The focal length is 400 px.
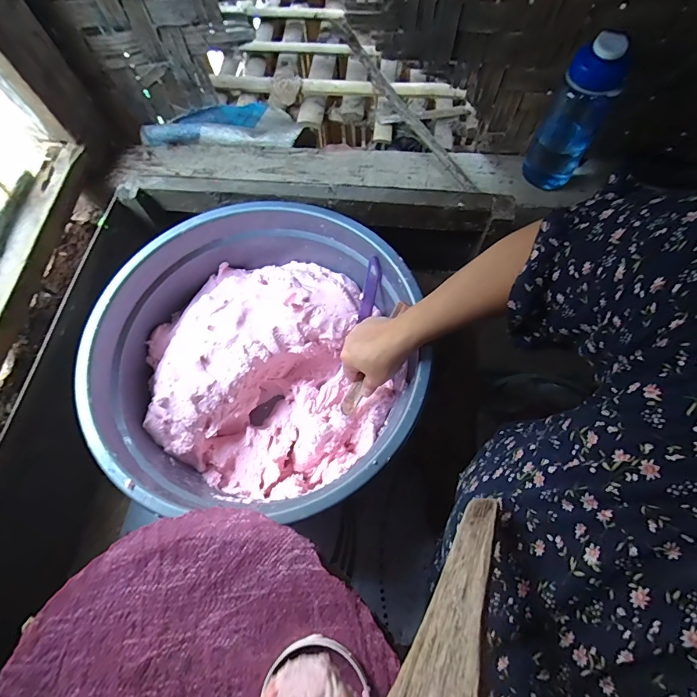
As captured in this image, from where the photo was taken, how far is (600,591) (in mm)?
216

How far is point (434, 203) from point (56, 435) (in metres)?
0.592

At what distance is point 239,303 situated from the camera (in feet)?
1.866

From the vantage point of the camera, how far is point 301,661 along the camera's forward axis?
0.470 feet

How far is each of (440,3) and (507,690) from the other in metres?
0.679

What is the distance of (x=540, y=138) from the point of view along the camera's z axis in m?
0.591

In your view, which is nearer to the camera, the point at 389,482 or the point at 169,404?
the point at 169,404

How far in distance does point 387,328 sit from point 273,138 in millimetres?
459

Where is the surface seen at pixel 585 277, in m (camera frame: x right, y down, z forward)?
(0.170, -0.051, 0.286)

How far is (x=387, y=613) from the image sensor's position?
1.671 ft

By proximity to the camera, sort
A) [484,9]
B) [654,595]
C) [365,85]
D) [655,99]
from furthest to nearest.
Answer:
[365,85] > [655,99] > [484,9] > [654,595]

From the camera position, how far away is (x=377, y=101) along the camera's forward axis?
677 millimetres

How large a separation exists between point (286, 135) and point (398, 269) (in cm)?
37.3

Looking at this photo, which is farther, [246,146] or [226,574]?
[246,146]

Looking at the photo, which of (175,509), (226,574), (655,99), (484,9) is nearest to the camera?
(226,574)

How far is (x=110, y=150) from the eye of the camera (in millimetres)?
736

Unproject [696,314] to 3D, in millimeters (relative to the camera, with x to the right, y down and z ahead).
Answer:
(173, -17, 198)

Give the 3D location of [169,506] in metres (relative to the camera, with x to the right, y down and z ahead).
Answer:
(-0.185, 0.163, 0.412)

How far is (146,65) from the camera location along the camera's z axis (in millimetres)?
606

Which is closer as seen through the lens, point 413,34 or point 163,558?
point 163,558

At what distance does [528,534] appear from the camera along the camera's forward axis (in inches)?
10.19

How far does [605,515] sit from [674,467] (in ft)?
0.147

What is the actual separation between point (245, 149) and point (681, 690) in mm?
801
